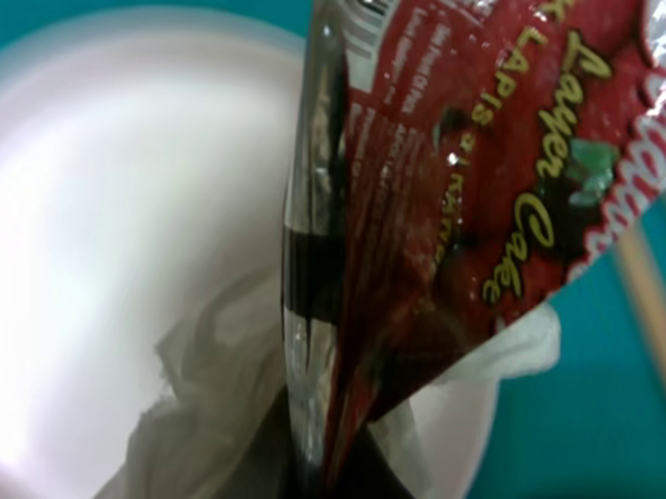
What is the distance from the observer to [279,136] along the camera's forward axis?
13.5 centimetres

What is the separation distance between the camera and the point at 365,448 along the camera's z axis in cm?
6.7

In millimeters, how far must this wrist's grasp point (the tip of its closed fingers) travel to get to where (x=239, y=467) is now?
35

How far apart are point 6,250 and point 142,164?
5.1cm

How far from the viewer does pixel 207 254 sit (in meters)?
0.14

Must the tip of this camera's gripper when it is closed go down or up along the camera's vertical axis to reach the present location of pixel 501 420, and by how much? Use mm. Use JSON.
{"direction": "down", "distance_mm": 19}

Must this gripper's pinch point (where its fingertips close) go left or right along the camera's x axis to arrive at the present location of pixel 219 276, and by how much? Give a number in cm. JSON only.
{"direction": "left", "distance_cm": 3.1}

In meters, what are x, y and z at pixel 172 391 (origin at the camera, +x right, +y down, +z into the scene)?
(-0.051, 0.046, 0.142)

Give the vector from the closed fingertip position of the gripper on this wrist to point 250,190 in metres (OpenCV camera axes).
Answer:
(-0.021, -0.053, 0.043)

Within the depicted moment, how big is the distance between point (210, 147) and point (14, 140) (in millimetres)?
58

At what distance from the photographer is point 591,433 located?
143mm

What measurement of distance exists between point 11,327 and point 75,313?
20 millimetres

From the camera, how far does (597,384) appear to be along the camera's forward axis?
142mm

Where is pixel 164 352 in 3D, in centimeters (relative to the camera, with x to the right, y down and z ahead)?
(-5.4, 3.3, 14.2)

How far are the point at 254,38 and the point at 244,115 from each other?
22 millimetres

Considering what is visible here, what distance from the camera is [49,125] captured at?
12.9 centimetres

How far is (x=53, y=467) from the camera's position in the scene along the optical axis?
5.56 inches

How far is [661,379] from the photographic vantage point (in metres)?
0.14

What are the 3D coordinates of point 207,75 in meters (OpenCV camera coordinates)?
(-0.037, -0.051, 0.130)

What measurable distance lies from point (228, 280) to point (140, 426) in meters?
0.06

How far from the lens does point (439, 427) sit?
0.450 ft
